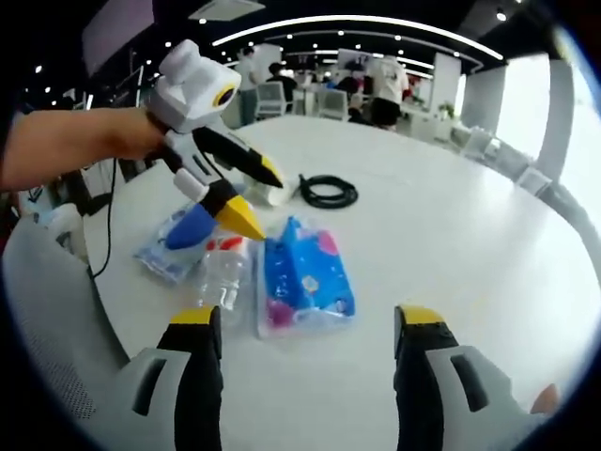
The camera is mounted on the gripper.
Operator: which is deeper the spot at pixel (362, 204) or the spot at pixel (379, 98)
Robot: As for the spot at pixel (362, 204) and the spot at pixel (379, 98), the farther away is the spot at pixel (379, 98).
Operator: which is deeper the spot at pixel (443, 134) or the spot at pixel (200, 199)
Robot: As for the spot at pixel (443, 134) and the spot at pixel (200, 199), the farther away is the spot at pixel (443, 134).
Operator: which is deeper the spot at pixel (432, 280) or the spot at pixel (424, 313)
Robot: As for the spot at pixel (432, 280) and the spot at pixel (424, 313), the farther away is the spot at pixel (432, 280).
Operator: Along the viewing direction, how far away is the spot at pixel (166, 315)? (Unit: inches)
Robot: Judging by eye, the spot at pixel (166, 315) is 6.9 inches from the camera.
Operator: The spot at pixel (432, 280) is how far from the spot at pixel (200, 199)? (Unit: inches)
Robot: Between the spot at pixel (200, 199) and the spot at pixel (432, 280), the distance is 11.3 inches.
